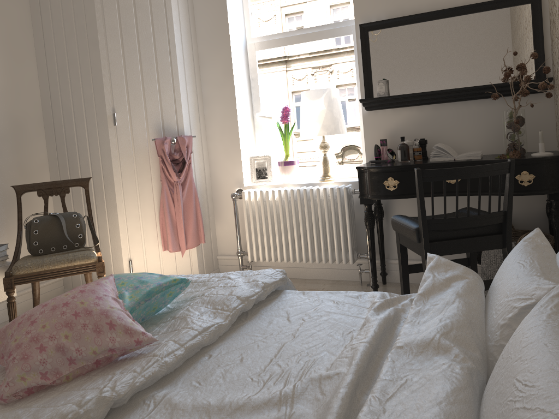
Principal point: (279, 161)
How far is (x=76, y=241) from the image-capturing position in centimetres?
288

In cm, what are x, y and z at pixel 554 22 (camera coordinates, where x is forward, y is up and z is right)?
(254, 73, 145)

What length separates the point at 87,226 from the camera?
3453 mm

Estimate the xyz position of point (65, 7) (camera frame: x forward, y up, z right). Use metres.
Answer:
(3.36, 1.07, -1.49)

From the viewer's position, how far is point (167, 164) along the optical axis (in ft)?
11.0

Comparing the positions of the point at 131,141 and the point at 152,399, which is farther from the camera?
the point at 131,141

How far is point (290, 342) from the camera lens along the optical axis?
1344 millimetres

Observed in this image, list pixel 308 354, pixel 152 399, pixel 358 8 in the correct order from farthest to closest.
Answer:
pixel 358 8 → pixel 308 354 → pixel 152 399

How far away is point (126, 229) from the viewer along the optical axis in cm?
336

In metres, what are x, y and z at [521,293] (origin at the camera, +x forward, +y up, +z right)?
(1.09, -0.30, 0.55)

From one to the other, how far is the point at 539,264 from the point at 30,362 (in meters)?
1.25

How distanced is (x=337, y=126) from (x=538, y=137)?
1224 mm

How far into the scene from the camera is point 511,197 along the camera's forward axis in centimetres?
216

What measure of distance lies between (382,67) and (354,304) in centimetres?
195

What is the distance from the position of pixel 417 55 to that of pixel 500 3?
543 millimetres

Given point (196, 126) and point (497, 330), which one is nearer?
point (497, 330)

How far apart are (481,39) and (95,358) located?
2.68 meters

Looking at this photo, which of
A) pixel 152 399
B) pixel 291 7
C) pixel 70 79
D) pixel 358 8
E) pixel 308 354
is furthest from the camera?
pixel 291 7

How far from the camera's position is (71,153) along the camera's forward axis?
3454 millimetres

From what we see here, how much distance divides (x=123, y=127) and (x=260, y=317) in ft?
7.15

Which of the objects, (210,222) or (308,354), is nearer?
(308,354)

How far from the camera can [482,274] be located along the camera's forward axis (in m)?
2.70

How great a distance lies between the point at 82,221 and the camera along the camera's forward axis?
291 cm
